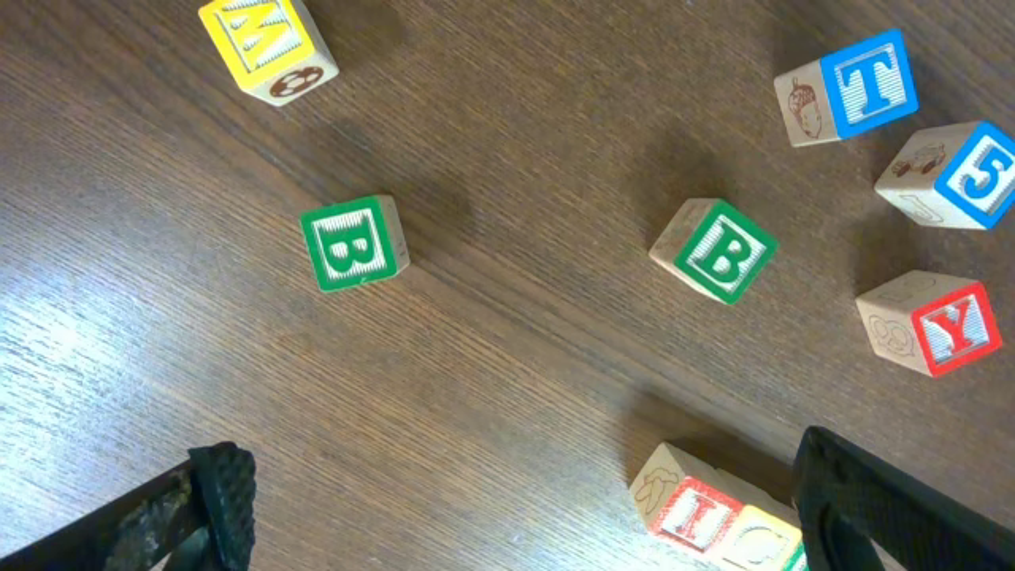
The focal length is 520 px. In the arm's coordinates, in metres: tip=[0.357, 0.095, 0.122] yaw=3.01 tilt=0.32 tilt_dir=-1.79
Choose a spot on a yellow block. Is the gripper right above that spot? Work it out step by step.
Yellow block: pixel (262, 40)
Where the gripper would land: (497, 322)
Gap right in the image ≈ -0.080 m
Gap up in the image ≈ 0.104 m
Image right, in the arm's axes = (cos(yaw), sin(yaw)) = (cos(3.01), sin(3.01)) = (-0.991, 0.131)
Image up, in the arm's axes = (-sin(yaw), cos(yaw)) = (-0.131, -0.991)
Move = gap right * image right + gap up * image up = -0.080 * (-0.991, 0.131) + 0.104 * (-0.131, -0.991) = (0.066, -0.114) m
Goal = tip + move = (0.357, 0.095) + (0.066, -0.114) = (0.423, -0.019) m
Length of the move = sqrt(0.066^2 + (-0.114)^2) = 0.132 m
Lined up (within 0.02 m)? 0.132 >= 0.02, so no
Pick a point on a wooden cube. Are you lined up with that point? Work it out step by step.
Wooden cube: pixel (946, 183)
Where the gripper would land: (497, 322)
Gap right in the image ≈ 0.167 m
Gap up in the image ≈ 0.059 m
Image right, in the arm's axes = (cos(yaw), sin(yaw)) = (cos(3.01), sin(3.01)) = (-0.991, 0.131)
Image up, in the arm's axes = (-sin(yaw), cos(yaw)) = (-0.131, -0.991)
Move = gap right * image right + gap up * image up = 0.167 * (-0.991, 0.131) + 0.059 * (-0.131, -0.991) = (-0.173, -0.037) m
Goal = tip + move = (0.357, 0.095) + (-0.173, -0.037) = (0.184, 0.058) m
Length of the move = sqrt((-0.173)^2 + (-0.037)^2) = 0.177 m
Lined up (within 0.02 m)? 0.177 >= 0.02, so no
